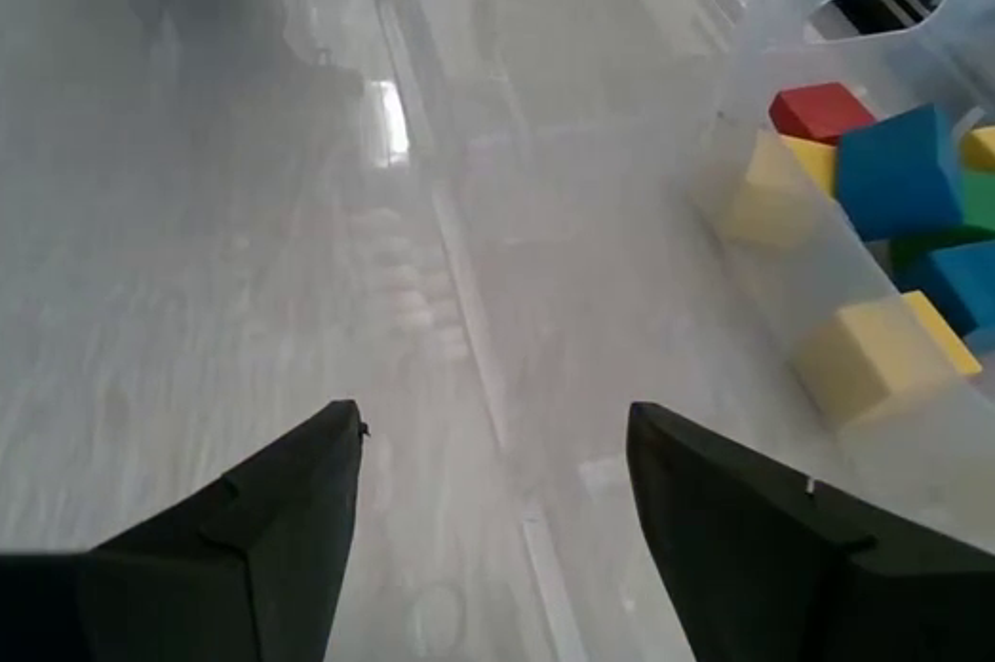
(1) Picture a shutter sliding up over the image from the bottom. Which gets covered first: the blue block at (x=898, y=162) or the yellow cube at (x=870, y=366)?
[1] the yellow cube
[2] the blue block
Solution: [1]
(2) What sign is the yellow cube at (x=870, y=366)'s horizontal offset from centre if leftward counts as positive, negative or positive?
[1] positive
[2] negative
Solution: [2]
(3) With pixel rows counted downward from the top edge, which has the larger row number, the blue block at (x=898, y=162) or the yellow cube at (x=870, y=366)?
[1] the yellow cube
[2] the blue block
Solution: [1]
